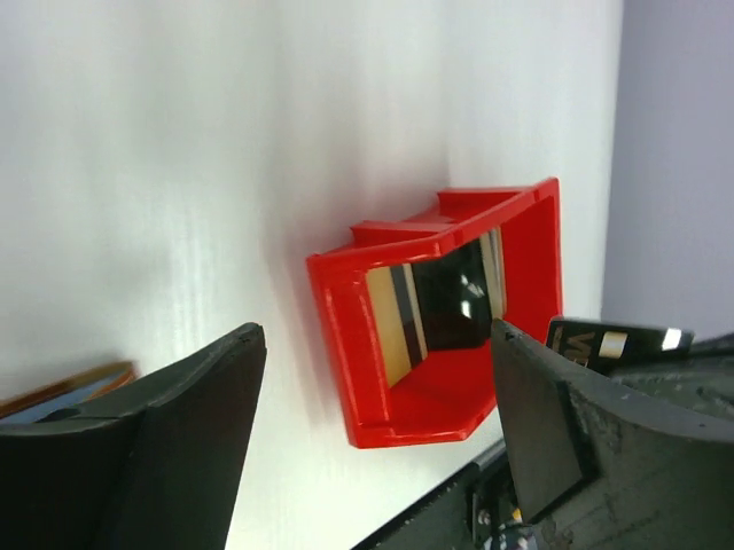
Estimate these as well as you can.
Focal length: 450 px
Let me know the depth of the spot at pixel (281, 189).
24.0 cm.
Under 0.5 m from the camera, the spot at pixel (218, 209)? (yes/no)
Yes.
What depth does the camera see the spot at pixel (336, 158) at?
26.4 cm.
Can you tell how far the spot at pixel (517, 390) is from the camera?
11.6 cm.
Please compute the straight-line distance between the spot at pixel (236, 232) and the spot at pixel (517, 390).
16.0 cm.
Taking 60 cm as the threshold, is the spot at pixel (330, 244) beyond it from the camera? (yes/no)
No.
